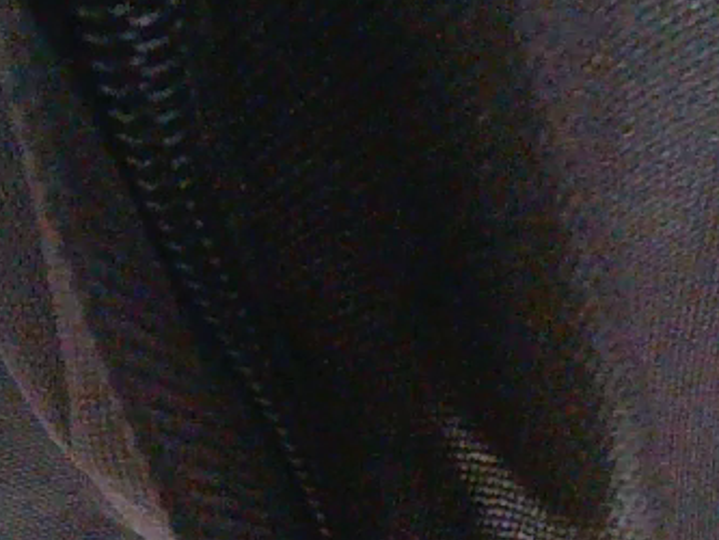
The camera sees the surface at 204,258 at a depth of 7 cm.
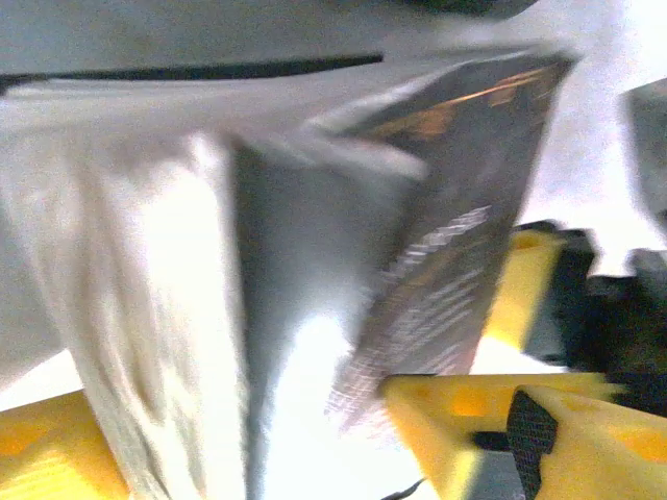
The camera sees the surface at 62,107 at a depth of 9 cm.
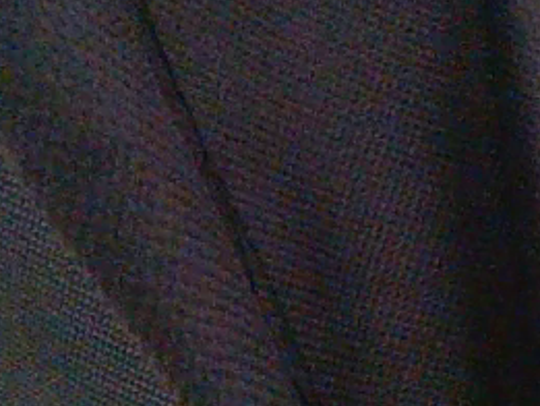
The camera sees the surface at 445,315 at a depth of 10 cm.
